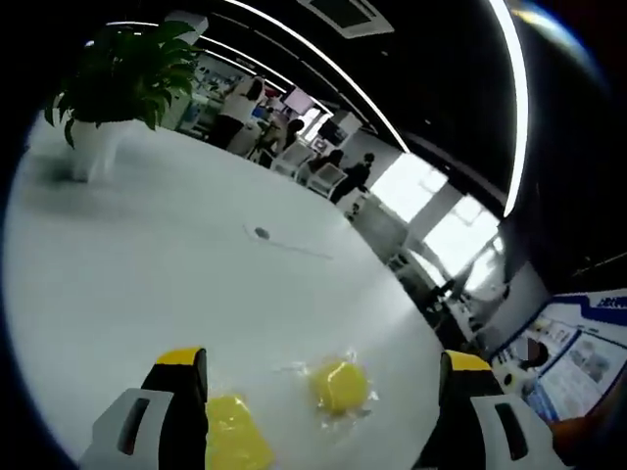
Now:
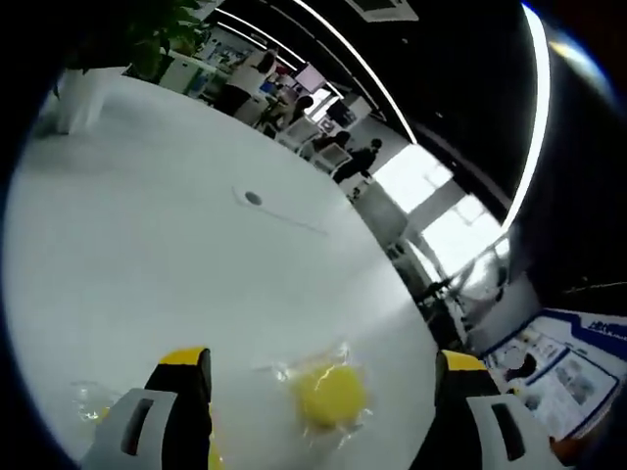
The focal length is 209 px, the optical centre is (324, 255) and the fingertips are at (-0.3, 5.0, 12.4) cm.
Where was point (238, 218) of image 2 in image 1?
[252, 253]
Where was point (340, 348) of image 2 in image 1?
[347, 350]
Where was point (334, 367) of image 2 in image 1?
[342, 364]
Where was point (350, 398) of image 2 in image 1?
[357, 387]
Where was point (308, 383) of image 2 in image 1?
[322, 376]
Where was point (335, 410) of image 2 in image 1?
[345, 398]
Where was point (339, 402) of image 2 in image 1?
[348, 392]
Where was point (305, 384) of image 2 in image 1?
[320, 377]
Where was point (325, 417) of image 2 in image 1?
[338, 405]
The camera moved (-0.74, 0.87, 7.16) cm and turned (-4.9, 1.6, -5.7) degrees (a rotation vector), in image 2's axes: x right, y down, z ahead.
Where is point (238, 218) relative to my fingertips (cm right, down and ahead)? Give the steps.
Match in image 1: (252, 253)
Lens distortion: too large to triangulate
Depth by eye ≈ 32.0 cm
Right of the camera ≈ -14.2 cm
Down from the camera ≈ -6.1 cm
Offset = (right, down, depth) - fingertips = (-14.2, -6.1, 32.0) - (-0.3, 5.0, 12.4) = (-13.9, -11.1, 19.6) cm
Between the fingers? no
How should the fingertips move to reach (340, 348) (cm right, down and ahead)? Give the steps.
Match in image 1: (347, 350)
Lens distortion: too large to triangulate
Depth by eye ≈ 30.4 cm
Right of the camera ≈ 2.5 cm
Down from the camera ≈ 14.5 cm
Offset = (right, down, depth) - fingertips = (2.5, 14.5, 30.4) - (-0.3, 5.0, 12.4) = (2.8, 9.5, 18.0) cm
Between the fingers? no
